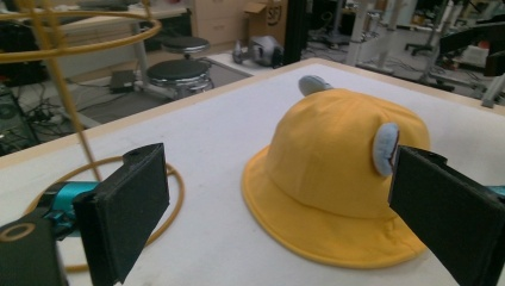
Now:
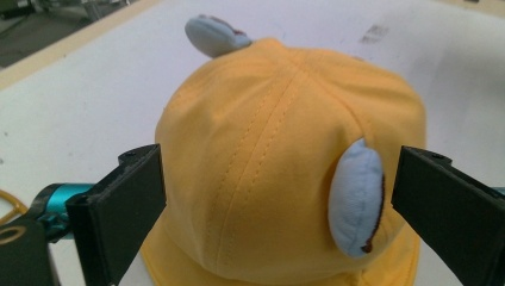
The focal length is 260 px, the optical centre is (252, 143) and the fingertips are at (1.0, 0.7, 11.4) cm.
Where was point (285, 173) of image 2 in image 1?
[353, 133]
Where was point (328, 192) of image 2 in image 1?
[373, 140]
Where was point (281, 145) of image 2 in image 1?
[351, 120]
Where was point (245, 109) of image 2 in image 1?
[334, 107]
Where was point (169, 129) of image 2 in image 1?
[291, 117]
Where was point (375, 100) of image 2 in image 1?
[396, 115]
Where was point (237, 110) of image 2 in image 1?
[330, 107]
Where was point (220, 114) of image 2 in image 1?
[322, 108]
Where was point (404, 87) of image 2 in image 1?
[412, 114]
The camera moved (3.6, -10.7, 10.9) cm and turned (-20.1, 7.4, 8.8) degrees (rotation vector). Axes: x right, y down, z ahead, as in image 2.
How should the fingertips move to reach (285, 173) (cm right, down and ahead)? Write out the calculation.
Same point in image 1: (353, 133)
Lens distortion: small
Corrected for the turn = (353, 133) rotated by (20.1, -7.4, -8.8) degrees = (313, 25)
Parallax in y = 25 - 173 = -148 px
Pixels from centre = 25 - 143 = -118 px
Depth = (focal length * move down - pixels from centre * move ahead) / parallax = (260 * (-10.7) - (-118) * 10.9) / (-148) = (-2782 - (-1286.2)) / (-148) = -1495.8 / (-148) = 10.1 cm
Right of the camera = (x - centre x) * depth / focal length = (285 - 252) * 10.1 / 260 = 1.3 cm
Down from the camera = (y - centre y) * depth / focal length = (173 - 143) * 10.1 / 260 = 1.2 cm
Offset = (right, down, depth) - fingertips = (1.3, 1.2, 10.1) - (1.0, 0.7, 11.4) = (0.3, 0.5, -1.3) cm
Would the fingertips close on that exact spot? yes
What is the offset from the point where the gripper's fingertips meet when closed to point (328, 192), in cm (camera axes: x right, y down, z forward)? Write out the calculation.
Same point in image 1: (373, 140)
Lens distortion: small
Corrected for the turn = (373, 140) rotated by (20.1, -7.4, -8.8) degrees = (333, 30)
Parallax in y = 30 - 192 = -162 px
Pixels from centre = 30 - 143 = -113 px
Depth = (focal length * move down - pixels from centre * move ahead) / parallax = (260 * (-10.7) - (-113) * 10.9) / (-162) = (-2782 - (-1231.7)) / (-162) = -1550.3 / (-162) = 9.6 cm
Right of the camera = (x - centre x) * depth / focal length = (328 - 252) * 9.6 / 260 = 2.8 cm
Down from the camera = (y - centre y) * depth / focal length = (192 - 143) * 9.6 / 260 = 1.8 cm
Offset = (right, down, depth) - fingertips = (2.8, 1.8, 9.6) - (1.0, 0.7, 11.4) = (1.8, 1.1, -1.8) cm
Would the fingertips close on that exact spot? yes
